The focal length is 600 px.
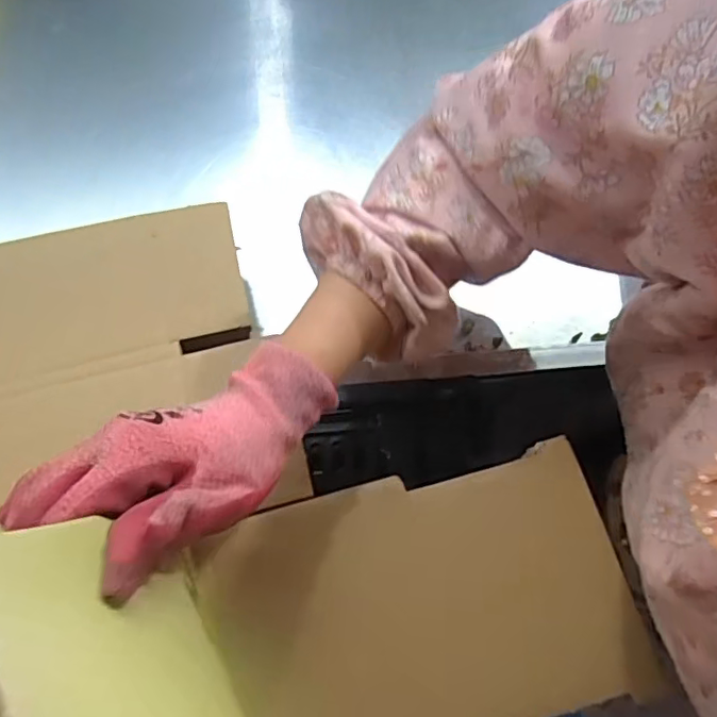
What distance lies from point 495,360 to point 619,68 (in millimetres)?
280

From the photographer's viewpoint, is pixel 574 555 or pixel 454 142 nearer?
pixel 454 142

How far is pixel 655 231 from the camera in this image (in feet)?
0.76

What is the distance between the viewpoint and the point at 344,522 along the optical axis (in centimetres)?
37.1

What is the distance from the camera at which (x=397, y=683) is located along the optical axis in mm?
361

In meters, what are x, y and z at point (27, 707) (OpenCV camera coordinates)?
(-0.076, 0.077, 0.153)

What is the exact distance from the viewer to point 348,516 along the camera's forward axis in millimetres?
371

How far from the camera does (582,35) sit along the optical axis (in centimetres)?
22.6

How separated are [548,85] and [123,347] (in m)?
0.31

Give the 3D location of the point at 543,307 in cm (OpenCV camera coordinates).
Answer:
(15.1, -4.7, 49.9)

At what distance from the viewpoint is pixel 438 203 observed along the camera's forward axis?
292mm

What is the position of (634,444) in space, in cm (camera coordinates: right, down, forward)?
(17.0, 4.7, 39.6)

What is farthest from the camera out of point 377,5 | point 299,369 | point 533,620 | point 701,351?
point 377,5

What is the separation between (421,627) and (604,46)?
1.015ft

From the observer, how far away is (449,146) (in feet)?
0.98

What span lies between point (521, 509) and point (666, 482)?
4.20 inches

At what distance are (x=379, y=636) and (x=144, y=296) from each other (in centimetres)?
25.2

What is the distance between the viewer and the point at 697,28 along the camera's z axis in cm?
19.3

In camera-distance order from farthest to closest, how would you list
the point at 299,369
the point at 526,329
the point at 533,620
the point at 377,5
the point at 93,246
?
the point at 377,5 > the point at 526,329 > the point at 93,246 > the point at 533,620 > the point at 299,369

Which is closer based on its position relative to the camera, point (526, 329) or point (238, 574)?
point (238, 574)

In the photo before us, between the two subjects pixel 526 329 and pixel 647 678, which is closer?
pixel 647 678

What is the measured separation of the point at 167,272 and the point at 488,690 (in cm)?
31.1

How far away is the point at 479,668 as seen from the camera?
0.36 metres
